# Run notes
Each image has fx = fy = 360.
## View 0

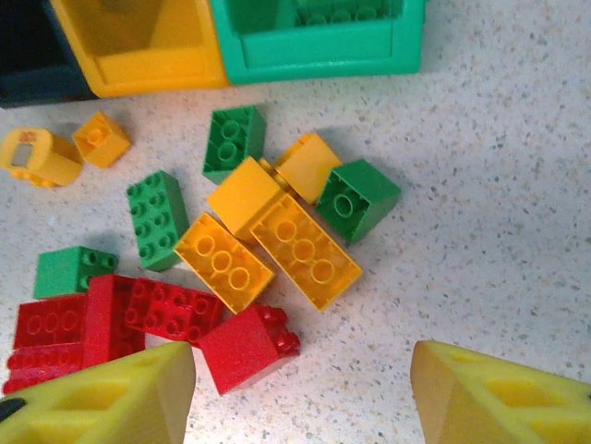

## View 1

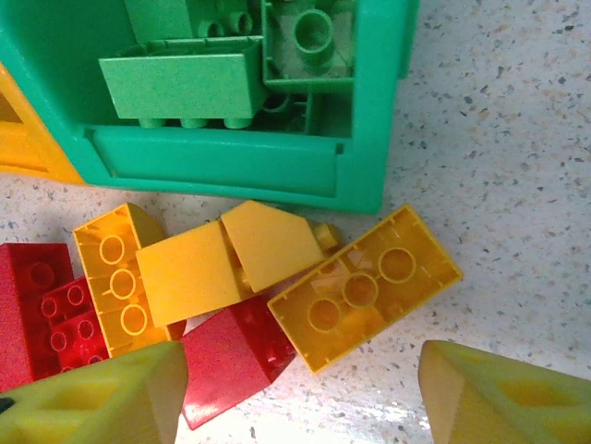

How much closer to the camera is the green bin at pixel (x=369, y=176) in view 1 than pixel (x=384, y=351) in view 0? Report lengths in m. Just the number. 0.077
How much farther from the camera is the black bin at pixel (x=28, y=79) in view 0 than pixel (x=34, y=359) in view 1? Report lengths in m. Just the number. 0.141
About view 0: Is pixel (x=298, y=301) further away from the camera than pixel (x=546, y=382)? yep
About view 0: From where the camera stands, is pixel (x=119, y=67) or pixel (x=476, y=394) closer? pixel (x=476, y=394)
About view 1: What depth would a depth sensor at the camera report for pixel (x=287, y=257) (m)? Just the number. 0.127
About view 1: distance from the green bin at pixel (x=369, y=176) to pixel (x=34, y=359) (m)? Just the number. 0.162
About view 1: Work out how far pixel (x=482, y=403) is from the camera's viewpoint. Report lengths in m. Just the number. 0.064
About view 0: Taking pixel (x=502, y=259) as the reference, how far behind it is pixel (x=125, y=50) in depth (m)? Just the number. 0.106
